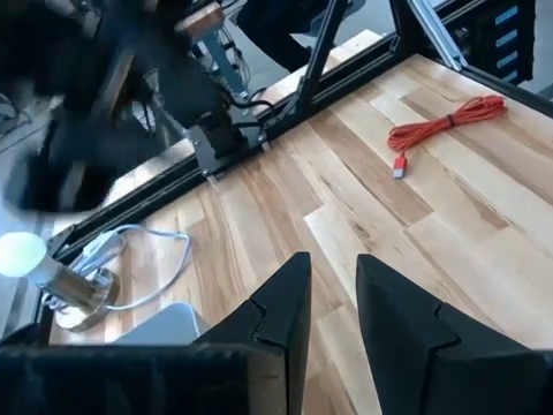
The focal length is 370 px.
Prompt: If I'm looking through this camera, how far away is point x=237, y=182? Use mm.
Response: about 613 mm

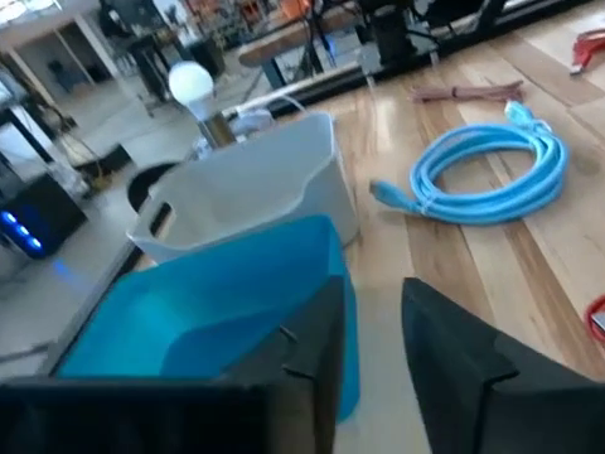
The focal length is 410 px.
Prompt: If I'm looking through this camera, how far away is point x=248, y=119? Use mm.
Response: about 682 mm

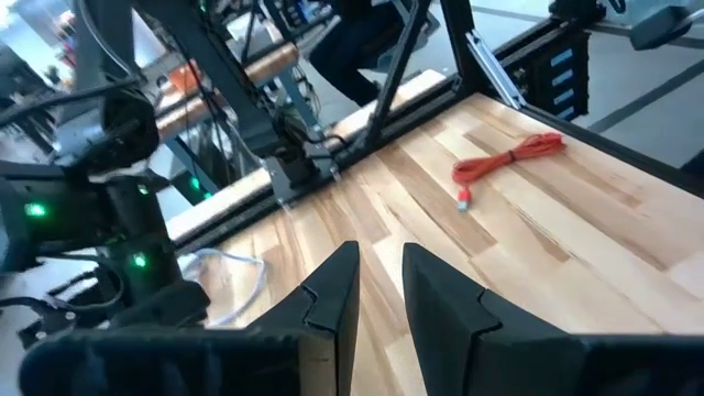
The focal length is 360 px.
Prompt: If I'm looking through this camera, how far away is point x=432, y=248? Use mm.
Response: about 456 mm

